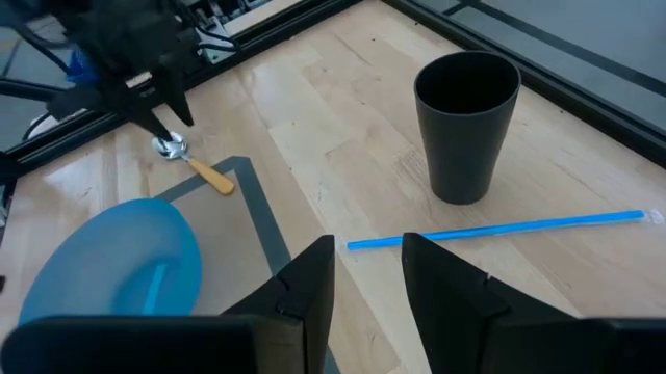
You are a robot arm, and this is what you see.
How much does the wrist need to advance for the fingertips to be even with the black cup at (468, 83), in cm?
Counting only the direction the gripper points, the black cup at (468, 83) is ahead of the jaw tips by 20.8 cm.
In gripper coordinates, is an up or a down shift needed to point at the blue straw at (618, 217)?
For pointing at the blue straw at (618, 217), the required vertical shift in gripper coordinates is down.
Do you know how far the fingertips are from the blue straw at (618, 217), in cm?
From the fingertips, the distance to the blue straw at (618, 217) comes to 29.5 cm.
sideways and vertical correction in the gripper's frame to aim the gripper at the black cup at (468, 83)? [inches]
The sideways and vertical offset from the gripper's axis to the black cup at (468, 83) is 4.1 in right and 1.5 in up.
